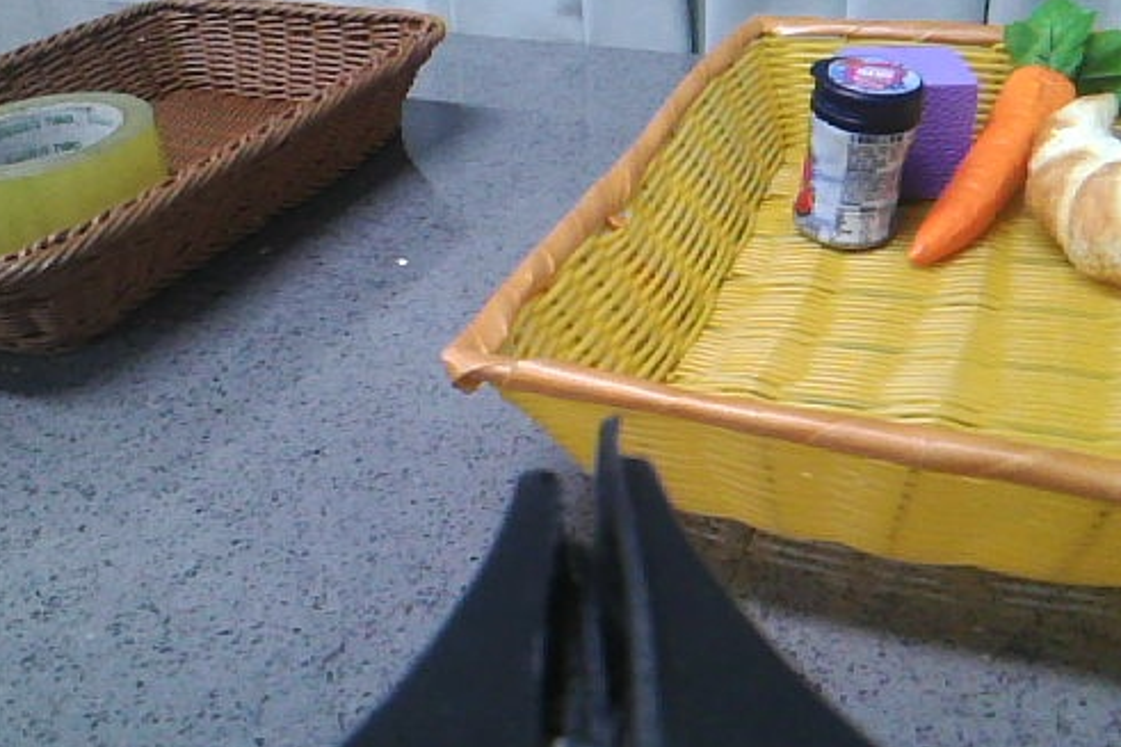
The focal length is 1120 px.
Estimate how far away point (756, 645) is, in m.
0.08
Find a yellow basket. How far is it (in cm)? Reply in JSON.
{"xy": [998, 410], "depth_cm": 40.4}
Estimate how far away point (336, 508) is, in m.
0.39
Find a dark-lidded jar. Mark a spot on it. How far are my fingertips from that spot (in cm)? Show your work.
Where the fingertips would meet: at (597, 554), depth ≈ 11.7 cm
Dark-lidded jar: at (866, 99), depth ≈ 48.0 cm
Forward = object depth - fingertip depth = 48.0 - 11.7 = 36.3 cm
Right of the fingertips ≈ 12.4 cm
Down from the fingertips ≈ -9.4 cm
Straight-line distance = √(forward² + right² + down²) = √(36.3² + 12.4² + (-9.4)²) = 39.5 cm
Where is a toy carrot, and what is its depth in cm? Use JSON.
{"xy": [1065, 60], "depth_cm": 56.7}
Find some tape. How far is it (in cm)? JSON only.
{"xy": [19, 170], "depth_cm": 51.0}
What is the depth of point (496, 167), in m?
0.65
